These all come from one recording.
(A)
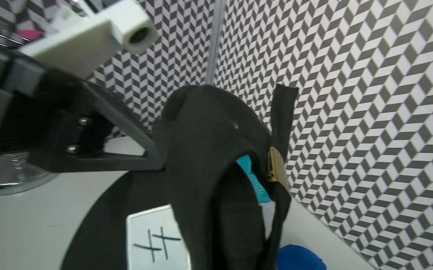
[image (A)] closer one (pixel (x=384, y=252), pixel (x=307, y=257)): pixel (x=307, y=257)
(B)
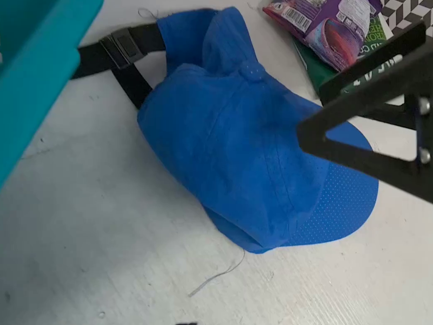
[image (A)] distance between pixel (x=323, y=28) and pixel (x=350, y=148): 28.7 centimetres
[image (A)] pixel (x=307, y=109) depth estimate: 48.6 centimetres
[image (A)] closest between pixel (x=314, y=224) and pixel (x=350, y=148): pixel (x=350, y=148)
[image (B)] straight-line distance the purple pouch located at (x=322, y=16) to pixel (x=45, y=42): 32.4 centimetres
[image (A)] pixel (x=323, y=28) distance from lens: 41.8 centimetres
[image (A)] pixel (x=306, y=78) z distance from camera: 47.2 centimetres
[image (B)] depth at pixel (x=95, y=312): 21.3 centimetres
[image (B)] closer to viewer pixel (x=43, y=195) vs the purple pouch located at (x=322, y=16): pixel (x=43, y=195)
